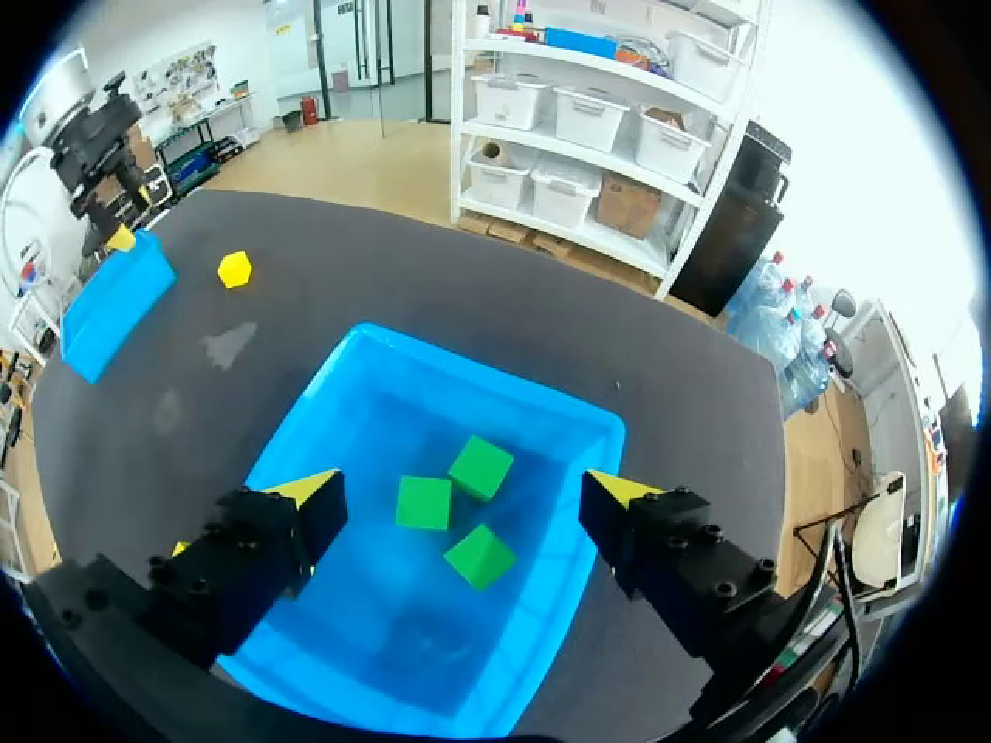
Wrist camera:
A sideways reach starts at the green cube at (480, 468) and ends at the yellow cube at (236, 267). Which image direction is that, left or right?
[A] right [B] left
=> B
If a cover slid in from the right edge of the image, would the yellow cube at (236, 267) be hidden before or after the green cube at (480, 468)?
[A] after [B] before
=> A
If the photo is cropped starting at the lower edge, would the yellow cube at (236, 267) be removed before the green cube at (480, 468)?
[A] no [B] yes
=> A
